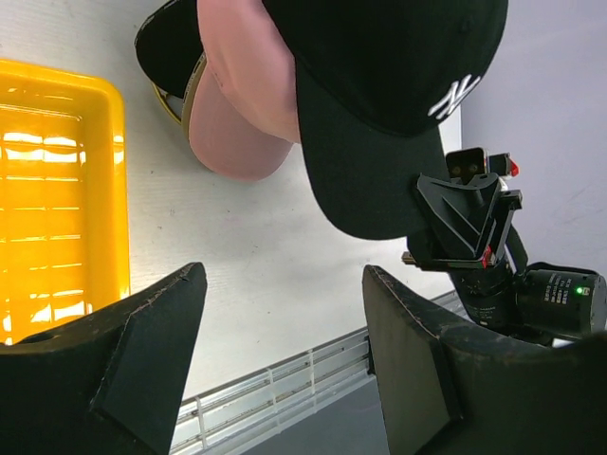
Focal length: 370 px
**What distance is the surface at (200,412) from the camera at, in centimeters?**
Approx. 41.6 cm

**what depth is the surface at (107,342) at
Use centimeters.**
Approx. 7.5 cm

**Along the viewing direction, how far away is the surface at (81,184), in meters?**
Approx. 0.327 m

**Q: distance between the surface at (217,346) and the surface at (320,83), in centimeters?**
Approx. 31.5 cm

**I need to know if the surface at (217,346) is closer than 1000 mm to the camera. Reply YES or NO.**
YES

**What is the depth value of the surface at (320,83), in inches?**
Approx. 9.1 in

